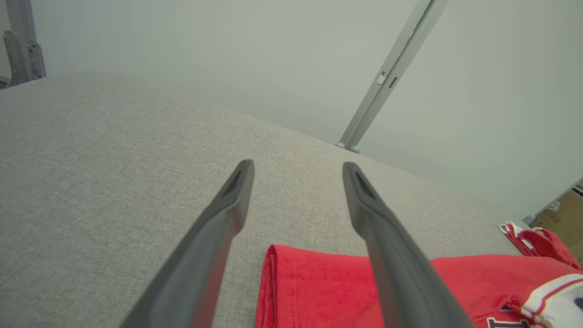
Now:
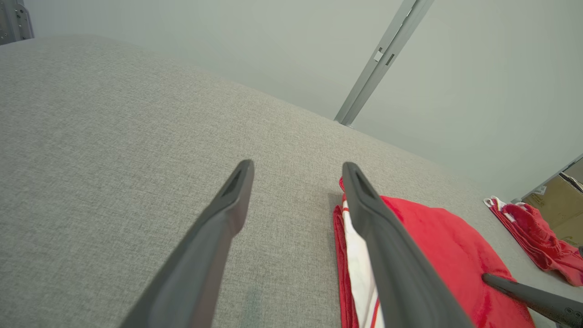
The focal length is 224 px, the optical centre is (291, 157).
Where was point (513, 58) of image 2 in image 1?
[516, 77]
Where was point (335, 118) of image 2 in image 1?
[338, 143]
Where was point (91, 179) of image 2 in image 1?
[98, 234]
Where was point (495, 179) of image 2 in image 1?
[506, 196]
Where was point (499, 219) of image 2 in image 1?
[517, 247]
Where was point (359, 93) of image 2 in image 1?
[363, 115]
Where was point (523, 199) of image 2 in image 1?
[536, 216]
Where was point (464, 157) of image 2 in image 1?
[473, 176]
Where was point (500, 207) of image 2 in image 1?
[516, 234]
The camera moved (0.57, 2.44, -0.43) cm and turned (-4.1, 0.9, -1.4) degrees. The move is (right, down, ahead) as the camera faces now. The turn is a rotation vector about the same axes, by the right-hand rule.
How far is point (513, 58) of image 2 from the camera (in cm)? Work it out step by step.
Same point in image 1: (516, 77)
Lens distortion: too large to triangulate
Depth: about 60.1 cm
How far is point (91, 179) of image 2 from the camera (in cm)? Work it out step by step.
Same point in image 1: (98, 234)
Lens distortion: too large to triangulate
Depth: about 16.1 cm
